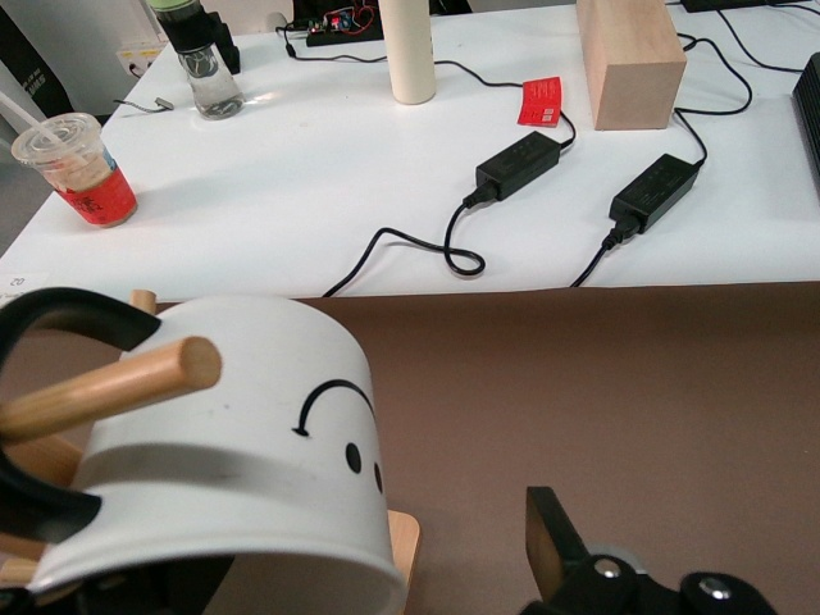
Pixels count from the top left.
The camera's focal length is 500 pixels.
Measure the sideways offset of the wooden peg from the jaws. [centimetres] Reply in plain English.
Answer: 4.3 cm left.
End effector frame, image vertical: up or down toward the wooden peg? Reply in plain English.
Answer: That's a move up.
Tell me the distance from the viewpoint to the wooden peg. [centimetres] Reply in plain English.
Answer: That's 8.8 cm.
